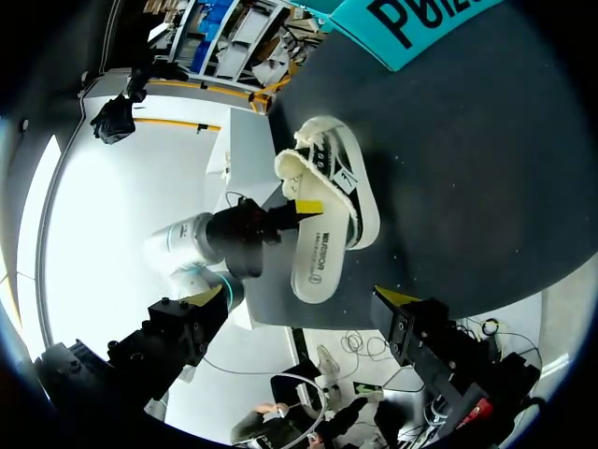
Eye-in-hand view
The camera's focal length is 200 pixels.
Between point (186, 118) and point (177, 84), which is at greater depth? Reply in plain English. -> Of point (186, 118) and point (177, 84), the one with the larger depth is point (186, 118).
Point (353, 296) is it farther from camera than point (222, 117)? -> No.
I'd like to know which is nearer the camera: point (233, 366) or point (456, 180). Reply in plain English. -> Looking at point (233, 366) and point (456, 180), the camera sits closer to point (456, 180).
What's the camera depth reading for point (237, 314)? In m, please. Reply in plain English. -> From the viewpoint of this photo, point (237, 314) is 1.3 metres away.
